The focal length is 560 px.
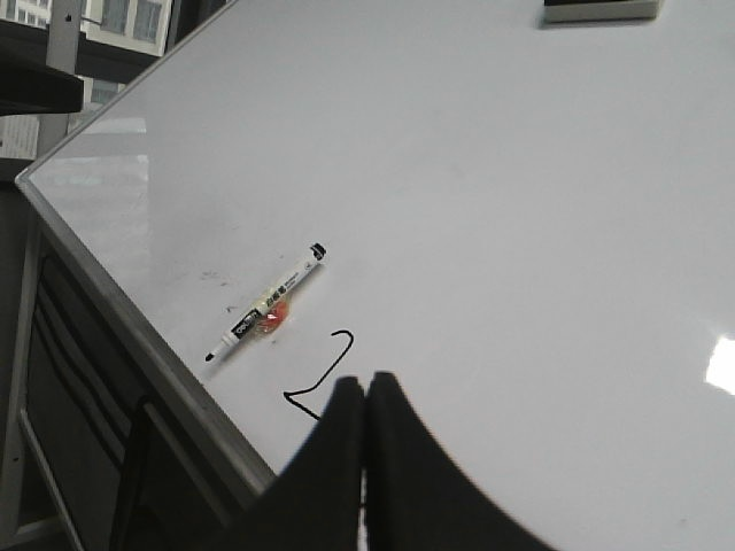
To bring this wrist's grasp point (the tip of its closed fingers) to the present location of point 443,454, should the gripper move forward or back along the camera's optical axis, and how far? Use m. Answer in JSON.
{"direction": "back", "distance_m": 0.035}

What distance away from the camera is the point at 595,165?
46.2cm

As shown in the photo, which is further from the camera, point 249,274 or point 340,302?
point 249,274

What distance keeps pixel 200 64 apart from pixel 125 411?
0.507 meters

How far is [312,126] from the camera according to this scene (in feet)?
2.116

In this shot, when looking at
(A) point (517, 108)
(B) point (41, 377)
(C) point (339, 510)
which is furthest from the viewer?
(B) point (41, 377)

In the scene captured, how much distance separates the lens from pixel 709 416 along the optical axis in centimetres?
32.8

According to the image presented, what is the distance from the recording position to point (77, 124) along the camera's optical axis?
0.888 metres

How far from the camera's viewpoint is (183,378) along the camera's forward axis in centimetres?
49.6

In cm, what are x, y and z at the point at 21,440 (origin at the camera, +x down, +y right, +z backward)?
(34.5, -68.5, -110.7)

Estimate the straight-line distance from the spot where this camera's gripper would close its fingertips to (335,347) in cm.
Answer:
34.0

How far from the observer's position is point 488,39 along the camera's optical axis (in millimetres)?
615

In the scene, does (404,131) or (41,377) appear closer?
(404,131)

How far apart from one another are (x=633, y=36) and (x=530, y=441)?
1.305 ft

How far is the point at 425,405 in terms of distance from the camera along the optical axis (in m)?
0.396

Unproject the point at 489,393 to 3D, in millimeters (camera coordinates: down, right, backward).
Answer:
(88, 80, -384)

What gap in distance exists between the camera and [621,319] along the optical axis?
38.0cm

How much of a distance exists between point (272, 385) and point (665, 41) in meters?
0.460

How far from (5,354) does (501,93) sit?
0.981 m

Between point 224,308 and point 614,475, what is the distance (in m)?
0.353

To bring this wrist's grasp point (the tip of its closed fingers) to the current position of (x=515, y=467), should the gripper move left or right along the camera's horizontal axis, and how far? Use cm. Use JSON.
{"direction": "right", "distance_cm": 8.8}

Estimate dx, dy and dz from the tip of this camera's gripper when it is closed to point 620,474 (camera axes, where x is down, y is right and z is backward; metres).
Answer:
(0.090, 0.143, -0.210)

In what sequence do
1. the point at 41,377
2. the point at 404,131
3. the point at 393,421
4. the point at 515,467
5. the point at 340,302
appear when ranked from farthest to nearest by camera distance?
the point at 41,377 → the point at 404,131 → the point at 340,302 → the point at 515,467 → the point at 393,421

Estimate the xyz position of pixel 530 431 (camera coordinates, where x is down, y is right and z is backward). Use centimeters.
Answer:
(10.7, 10.1, -36.0)

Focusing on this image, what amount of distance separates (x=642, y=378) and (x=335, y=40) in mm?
570

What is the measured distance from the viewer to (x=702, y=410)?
33.1cm

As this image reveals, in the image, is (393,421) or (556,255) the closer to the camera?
(393,421)
